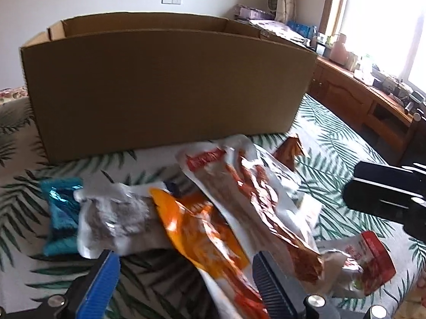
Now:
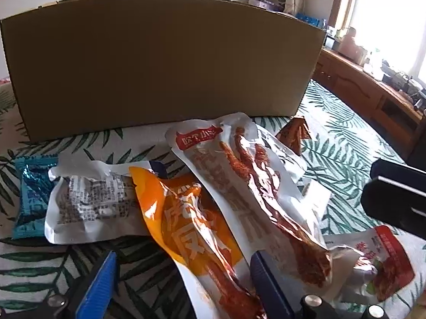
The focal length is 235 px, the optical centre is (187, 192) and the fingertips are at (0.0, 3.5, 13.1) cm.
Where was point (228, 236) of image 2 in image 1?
[237, 246]
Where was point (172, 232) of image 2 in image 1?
[191, 244]
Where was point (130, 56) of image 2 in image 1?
[142, 86]
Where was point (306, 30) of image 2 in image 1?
[298, 55]
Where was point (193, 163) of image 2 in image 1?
[203, 183]
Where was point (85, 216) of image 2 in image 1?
[114, 233]
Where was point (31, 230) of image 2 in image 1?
[63, 247]
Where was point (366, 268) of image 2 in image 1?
[353, 267]
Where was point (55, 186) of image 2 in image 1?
[82, 207]
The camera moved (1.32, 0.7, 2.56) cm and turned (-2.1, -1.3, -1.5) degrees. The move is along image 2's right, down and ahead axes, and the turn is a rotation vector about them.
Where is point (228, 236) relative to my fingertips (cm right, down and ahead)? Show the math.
Match in image 1: (237, 246)
Lens distortion: small
Without the rotation = (237, 246) rotated by (2.1, 1.3, 1.5) degrees = (241, 239)
Shift in x = 241 - 228 = 13 px
Pixels from centre = 241 - 187 = 54 px
Depth = (focal length * move right - pixels from centre * move ahead) / shift = (235 * 1.32 - 54 * 2.56) / 13 = (310.2 - 138.24) / 13 = 171.96 / 13 = 13.2 cm
Right of the camera = (x - centre x) * depth / focal length = (228 - 187) * 13.2 / 235 = 2.3 cm
Down from the camera = (y - centre y) * depth / focal length = (236 - 192) * 13.2 / 235 = 2.5 cm
Offset = (right, down, depth) - fingertips = (2.3, 2.5, 13.2) - (0.0, 3.5, 13.1) = (2.3, -1.0, 0.1) cm
Would closing now pinch that exact spot? maybe
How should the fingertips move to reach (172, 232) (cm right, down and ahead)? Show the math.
Match in image 1: (191, 244)
Lens distortion: small
Without the rotation = (191, 244) rotated by (2.1, 1.3, 1.5) degrees = (195, 235)
Shift in x = 195 - 172 = 23 px
Pixels from centre = 195 - 187 = 8 px
Depth = (focal length * move right - pixels from centre * move ahead) / shift = (235 * 1.32 - 8 * 2.56) / 23 = (310.2 - 20.48) / 23 = 289.72 / 23 = 12.6 cm
Right of the camera = (x - centre x) * depth / focal length = (172 - 187) * 12.6 / 235 = -0.8 cm
Down from the camera = (y - centre y) * depth / focal length = (232 - 192) * 12.6 / 235 = 2.1 cm
Offset = (right, down, depth) - fingertips = (-0.8, 2.1, 12.6) - (0.0, 3.5, 13.1) = (-0.8, -1.4, -0.5) cm
Would closing now pinch that exact spot? maybe
